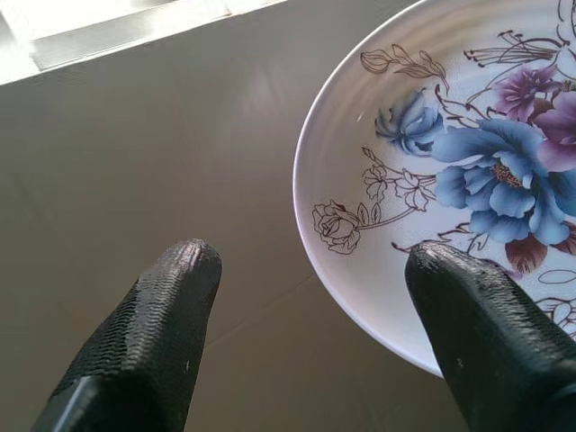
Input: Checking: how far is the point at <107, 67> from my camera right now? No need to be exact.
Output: 22 cm.
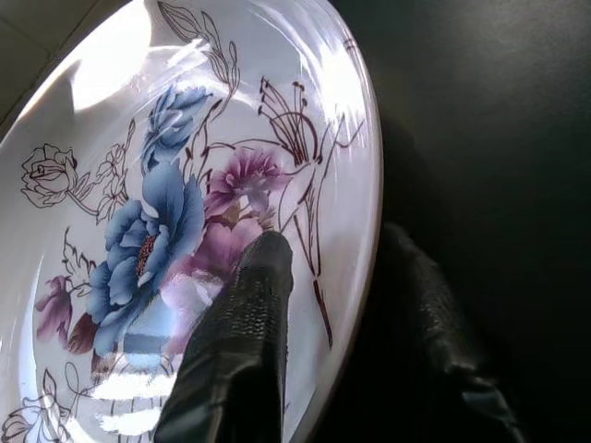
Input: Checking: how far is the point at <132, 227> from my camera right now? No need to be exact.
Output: 16 cm.
